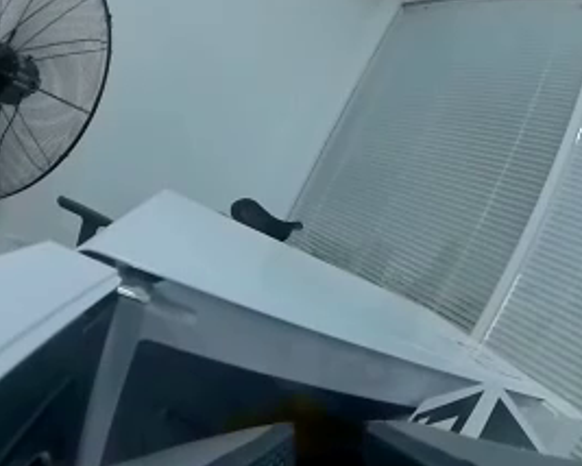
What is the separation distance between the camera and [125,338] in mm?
125

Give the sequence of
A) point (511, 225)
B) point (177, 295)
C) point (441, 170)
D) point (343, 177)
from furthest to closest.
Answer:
point (343, 177), point (441, 170), point (511, 225), point (177, 295)

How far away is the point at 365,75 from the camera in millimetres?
1638

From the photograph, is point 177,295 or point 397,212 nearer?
point 177,295

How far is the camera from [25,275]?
0.254 feet

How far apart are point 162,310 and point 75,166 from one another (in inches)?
57.98

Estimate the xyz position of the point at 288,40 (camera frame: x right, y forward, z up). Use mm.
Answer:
(-26, 1581, 986)

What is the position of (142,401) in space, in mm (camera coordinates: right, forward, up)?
(-158, 307, -173)

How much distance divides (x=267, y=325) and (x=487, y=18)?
5.529 feet

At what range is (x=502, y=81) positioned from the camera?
3.433 ft

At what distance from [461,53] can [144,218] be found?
5.005 ft

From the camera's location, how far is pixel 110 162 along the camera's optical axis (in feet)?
4.41

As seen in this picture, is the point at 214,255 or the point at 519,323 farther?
the point at 519,323

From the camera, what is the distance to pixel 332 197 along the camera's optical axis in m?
1.50

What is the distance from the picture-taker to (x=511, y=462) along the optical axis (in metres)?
0.05

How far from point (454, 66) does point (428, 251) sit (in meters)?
0.83

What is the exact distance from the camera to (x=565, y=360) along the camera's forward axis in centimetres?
63.8

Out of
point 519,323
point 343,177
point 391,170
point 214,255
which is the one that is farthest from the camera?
point 343,177

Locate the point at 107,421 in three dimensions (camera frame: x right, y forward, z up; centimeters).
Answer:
(-8.9, 13.3, -8.6)

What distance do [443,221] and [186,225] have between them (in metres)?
1.01

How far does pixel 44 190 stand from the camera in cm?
123.9

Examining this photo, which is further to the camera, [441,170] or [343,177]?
[343,177]

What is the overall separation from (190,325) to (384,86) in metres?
1.64
